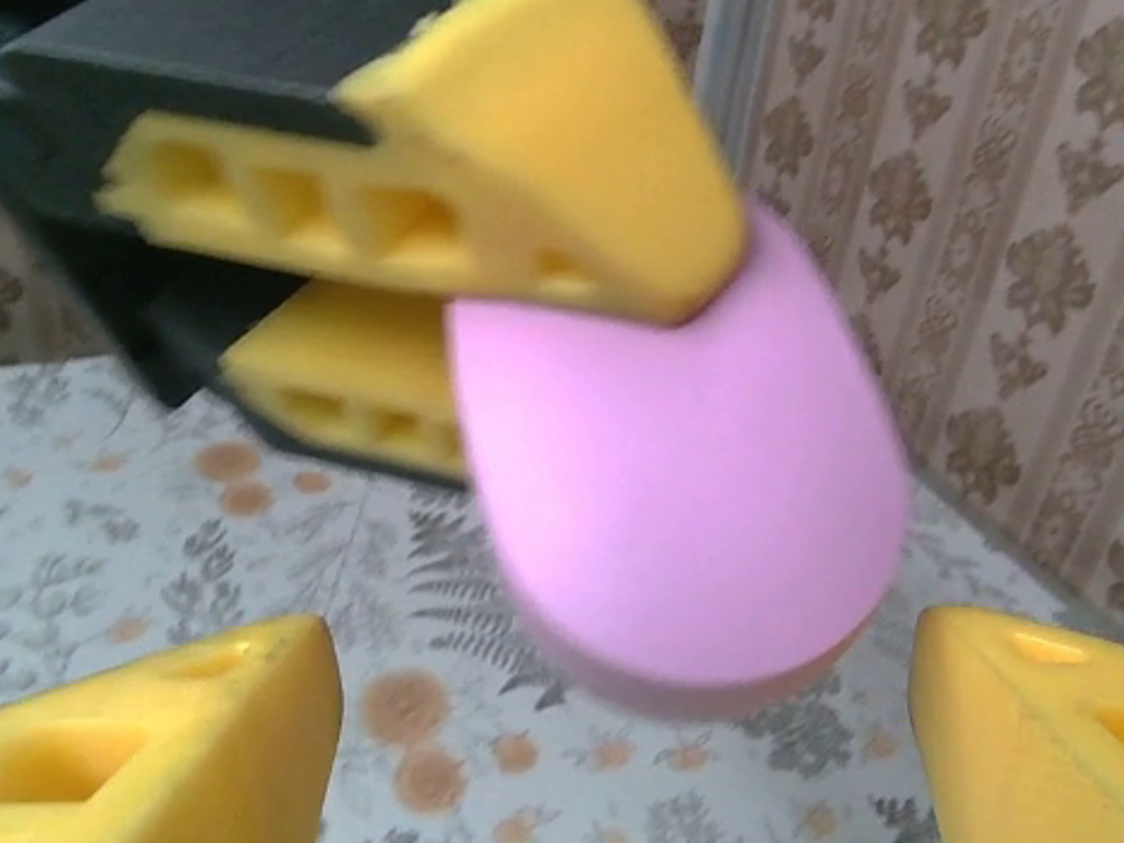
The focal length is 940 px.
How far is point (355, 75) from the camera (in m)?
0.079
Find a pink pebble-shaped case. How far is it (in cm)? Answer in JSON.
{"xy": [691, 485], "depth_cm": 8.3}
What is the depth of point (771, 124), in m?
0.842
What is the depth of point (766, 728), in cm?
45.0
